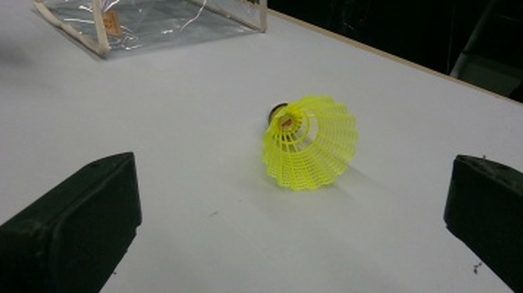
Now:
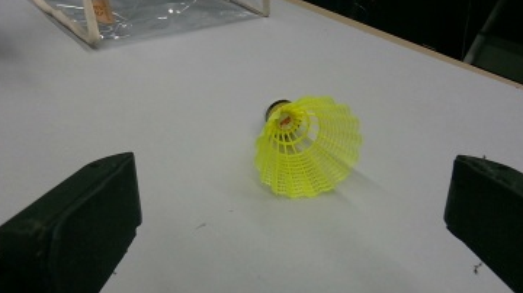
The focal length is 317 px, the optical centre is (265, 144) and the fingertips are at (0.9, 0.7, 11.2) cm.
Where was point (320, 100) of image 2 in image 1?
[320, 101]
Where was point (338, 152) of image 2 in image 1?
[336, 149]
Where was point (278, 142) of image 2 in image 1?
[280, 142]
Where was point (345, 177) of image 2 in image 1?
[343, 172]
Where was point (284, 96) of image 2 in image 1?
[284, 101]
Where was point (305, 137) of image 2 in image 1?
[305, 136]
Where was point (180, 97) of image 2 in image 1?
[187, 103]
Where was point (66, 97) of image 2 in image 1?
[78, 102]
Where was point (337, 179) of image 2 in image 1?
[336, 173]
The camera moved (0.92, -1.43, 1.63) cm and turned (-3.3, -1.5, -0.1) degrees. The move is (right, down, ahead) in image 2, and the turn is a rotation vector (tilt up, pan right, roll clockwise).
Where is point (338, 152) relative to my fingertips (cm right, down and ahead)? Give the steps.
Same point in image 1: (336, 149)
Lens distortion: small
With the camera's turn undone = (336, 149) rotated by (3.3, 1.5, 0.1) degrees = (345, 131)
Parallax in y = 131 − 152 = -21 px
Pixels from centre = 131 − 144 = -13 px
Depth = (focal length × move down − pixels from centre × move ahead) / parallax = (317 × (-1.43) − (-13) × 1.63) / (-21) = (-453.31 − (-21.19)) / (-21) = -432.12 / (-21) = 20.6 cm
Right of the camera = (x − centre x) × depth / focal length = (338 − 265) × 20.6 / 317 = 4.7 cm
Down from the camera = (y − centre y) × depth / focal length = (152 − 144) × 20.6 / 317 = 0.5 cm
Offset = (right, down, depth) − fingertips = (4.7, 0.5, 20.6) − (0.9, 0.7, 11.2) = (3.8, -0.2, 9.4) cm
Between the fingers? no
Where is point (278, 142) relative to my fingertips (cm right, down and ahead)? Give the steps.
Same point in image 1: (280, 142)
Lens distortion: small
With the camera's turn undone = (280, 142) rotated by (3.3, 1.5, 0.1) degrees = (288, 124)
Parallax in y = 124 − 142 = -18 px
Pixels from centre = 124 − 144 = -20 px
Depth = (focal length × move down − pixels from centre × move ahead) / parallax = (317 × (-1.43) − (-20) × 1.63) / (-18) = (-453.31 − (-32.6)) / (-18) = -420.71 / (-18) = 23.4 cm
Right of the camera = (x − centre x) × depth / focal length = (278 − 265) × 23.4 / 317 = 1.0 cm
Down from the camera = (y − centre y) × depth / focal length = (142 − 144) × 23.4 / 317 = -0.1 cm
Offset = (right, down, depth) − fingertips = (1.0, -0.1, 23.4) − (0.9, 0.7, 11.2) = (0.1, -0.8, 12.2) cm
Between the fingers? no
